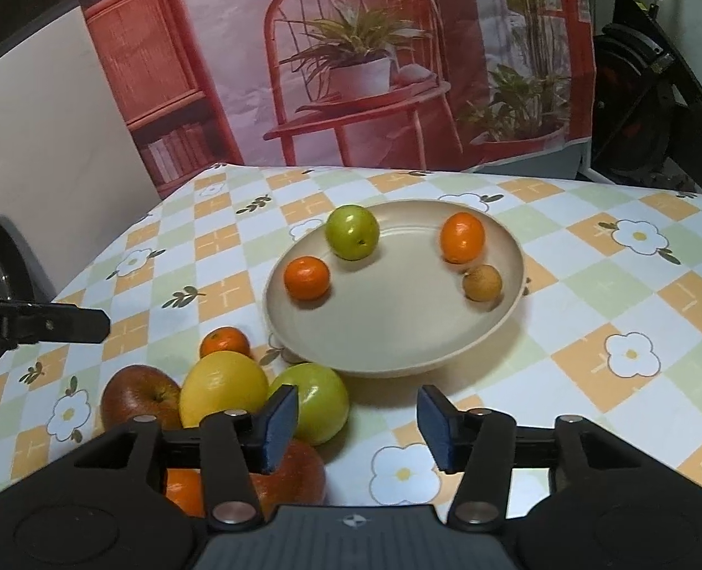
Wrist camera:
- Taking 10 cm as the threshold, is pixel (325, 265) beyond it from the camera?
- yes
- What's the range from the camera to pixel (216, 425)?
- I'd say 8.9 cm.
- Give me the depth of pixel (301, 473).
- About 17.2 cm.
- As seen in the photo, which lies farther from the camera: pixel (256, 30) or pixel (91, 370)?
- Pixel (256, 30).
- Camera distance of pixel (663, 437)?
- Roughly 17.3 cm from the viewpoint.
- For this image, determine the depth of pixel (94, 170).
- That's 104.3 cm.
